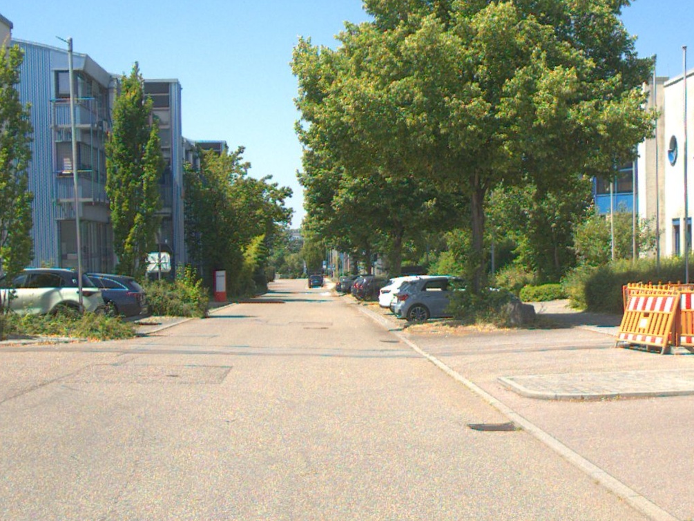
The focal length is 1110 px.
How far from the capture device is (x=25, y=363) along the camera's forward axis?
20.3 m

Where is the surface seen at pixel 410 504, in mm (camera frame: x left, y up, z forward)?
(-440, -1614, 7725)

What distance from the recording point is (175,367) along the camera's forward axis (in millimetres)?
19236

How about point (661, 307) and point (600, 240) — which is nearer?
point (661, 307)

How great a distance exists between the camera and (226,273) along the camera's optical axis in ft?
239

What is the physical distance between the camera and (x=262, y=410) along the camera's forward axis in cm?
1320

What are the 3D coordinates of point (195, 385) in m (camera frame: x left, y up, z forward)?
(2.18, -1.72, 16.11)

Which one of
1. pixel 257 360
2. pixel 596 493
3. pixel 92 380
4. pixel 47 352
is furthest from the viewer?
pixel 47 352

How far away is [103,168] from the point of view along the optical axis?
166ft

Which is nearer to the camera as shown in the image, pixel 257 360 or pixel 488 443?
pixel 488 443

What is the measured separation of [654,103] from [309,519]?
28.8 meters

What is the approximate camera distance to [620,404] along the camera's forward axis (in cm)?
1297

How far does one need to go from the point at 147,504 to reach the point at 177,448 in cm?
255

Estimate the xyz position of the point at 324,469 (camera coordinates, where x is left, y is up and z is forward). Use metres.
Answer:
(0.19, -1.64, 9.20)

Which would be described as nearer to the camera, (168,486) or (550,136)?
(168,486)

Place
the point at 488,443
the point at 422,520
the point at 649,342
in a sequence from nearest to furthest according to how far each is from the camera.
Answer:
the point at 422,520 < the point at 488,443 < the point at 649,342

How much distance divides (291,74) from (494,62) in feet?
20.6

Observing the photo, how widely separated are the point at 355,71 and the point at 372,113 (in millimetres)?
2602

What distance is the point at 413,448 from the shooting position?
1037cm

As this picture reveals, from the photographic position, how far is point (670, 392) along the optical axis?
13.4 meters

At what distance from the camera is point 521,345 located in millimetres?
23480

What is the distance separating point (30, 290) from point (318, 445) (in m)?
20.2

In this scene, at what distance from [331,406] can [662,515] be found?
6.78 metres
